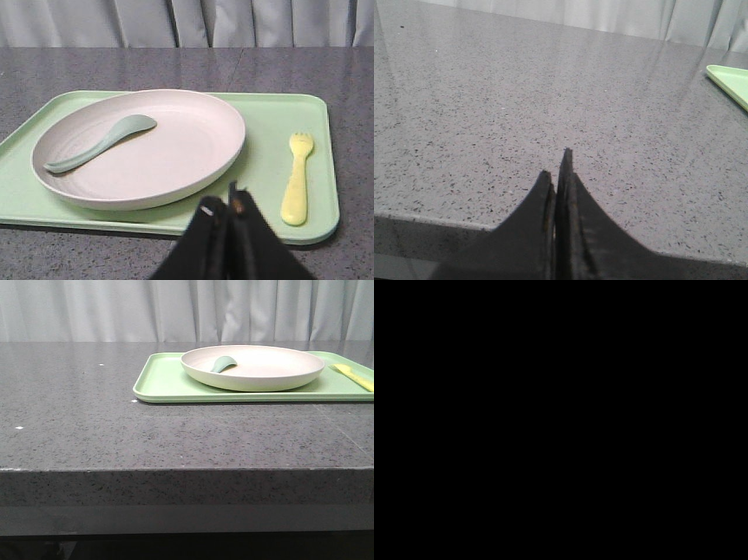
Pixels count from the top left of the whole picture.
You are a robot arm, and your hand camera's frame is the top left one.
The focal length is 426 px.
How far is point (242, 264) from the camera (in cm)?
8.0
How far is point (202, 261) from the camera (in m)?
0.08
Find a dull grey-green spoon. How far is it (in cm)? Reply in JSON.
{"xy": [101, 142], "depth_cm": 48.9}
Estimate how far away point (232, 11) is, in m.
0.77
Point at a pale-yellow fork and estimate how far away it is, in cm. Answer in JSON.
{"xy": [298, 176], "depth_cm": 41.9}
